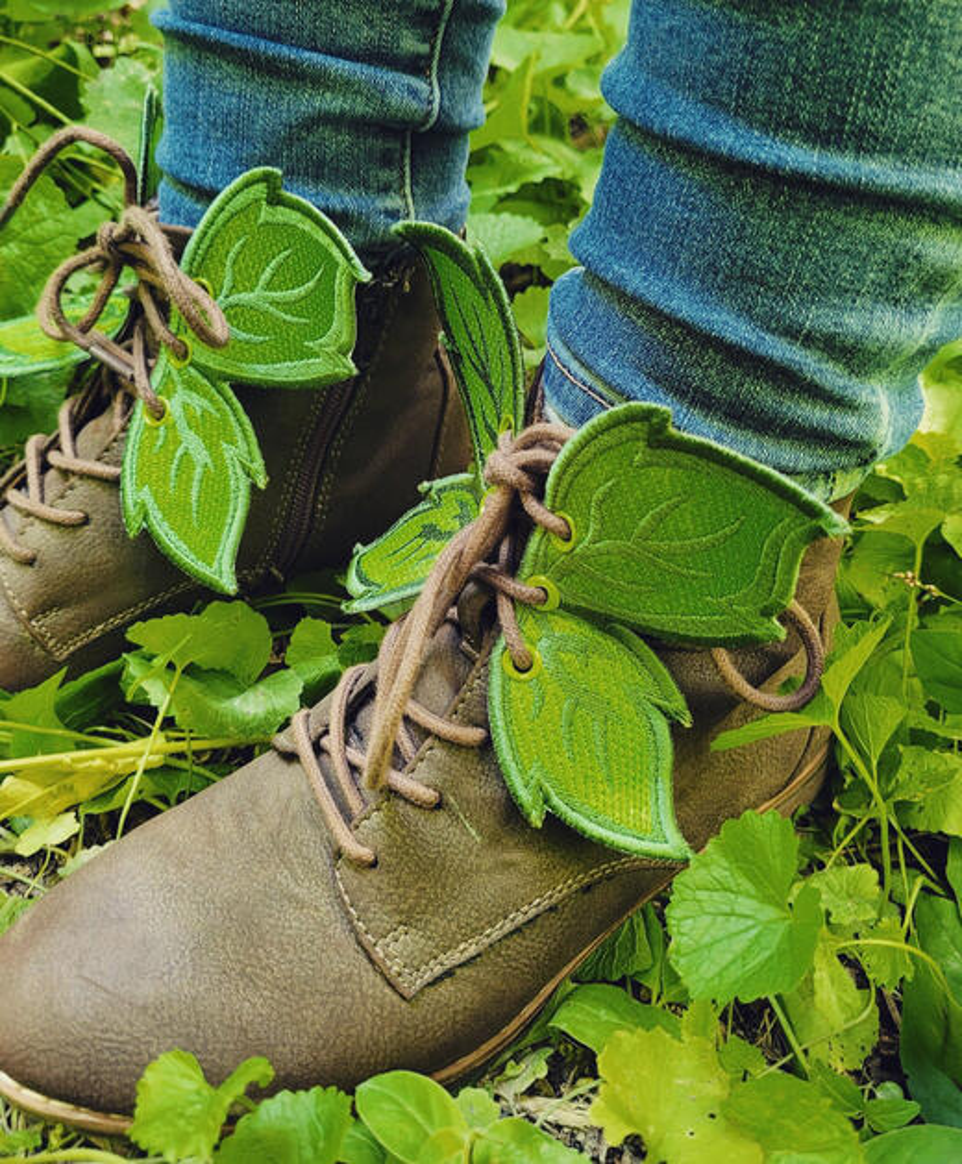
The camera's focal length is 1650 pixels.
- the green leaf wing pair at (626, 585) width, estimated (millimeters): 69
- the leaf-shaped shoe wing at (676, 533) aperture needed (millimeters): 49
- distance from camera to the green leaf wing pair at (626, 585) (millimeters): 419
